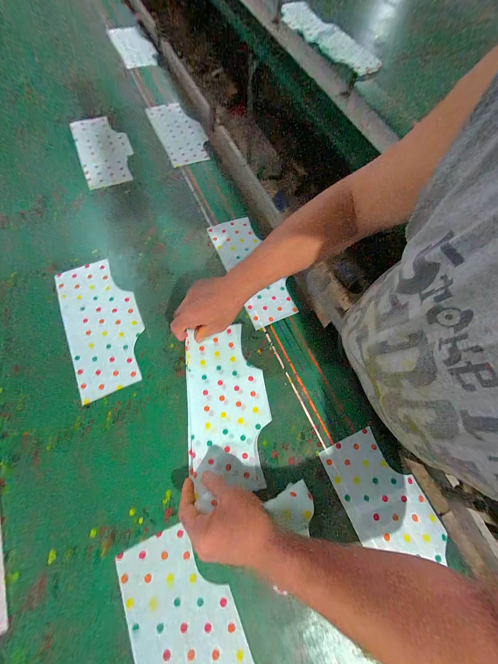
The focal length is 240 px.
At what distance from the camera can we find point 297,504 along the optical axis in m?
0.35

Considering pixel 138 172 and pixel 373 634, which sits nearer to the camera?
pixel 373 634

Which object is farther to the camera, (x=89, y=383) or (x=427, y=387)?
(x=89, y=383)

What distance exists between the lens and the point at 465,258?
208 mm

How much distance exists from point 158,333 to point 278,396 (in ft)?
0.86

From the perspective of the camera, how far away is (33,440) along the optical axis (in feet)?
1.29

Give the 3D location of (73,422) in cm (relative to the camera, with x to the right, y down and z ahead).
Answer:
(-29.9, 15.4, 40.4)

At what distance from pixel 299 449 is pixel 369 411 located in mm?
151

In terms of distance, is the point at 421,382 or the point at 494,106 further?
the point at 421,382

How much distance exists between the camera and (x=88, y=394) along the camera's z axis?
0.42 meters

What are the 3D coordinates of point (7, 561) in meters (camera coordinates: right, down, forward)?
(-0.342, 0.325, 0.337)

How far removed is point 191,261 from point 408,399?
480 millimetres

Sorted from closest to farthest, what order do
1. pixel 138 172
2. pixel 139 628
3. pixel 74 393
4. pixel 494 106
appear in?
pixel 494 106, pixel 139 628, pixel 74 393, pixel 138 172

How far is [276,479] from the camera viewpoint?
0.37 m

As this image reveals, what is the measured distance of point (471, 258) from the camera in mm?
204

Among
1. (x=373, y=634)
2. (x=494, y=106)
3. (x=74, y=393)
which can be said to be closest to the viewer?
(x=494, y=106)

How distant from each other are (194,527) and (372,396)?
0.30m

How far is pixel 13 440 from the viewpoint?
0.39m

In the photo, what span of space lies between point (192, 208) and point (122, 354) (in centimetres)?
38.8

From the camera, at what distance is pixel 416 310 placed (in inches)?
10.11

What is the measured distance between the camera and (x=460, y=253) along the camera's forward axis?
211 mm

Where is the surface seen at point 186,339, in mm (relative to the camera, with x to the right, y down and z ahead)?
(-120, 15, 457)

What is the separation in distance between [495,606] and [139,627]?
1.365 ft
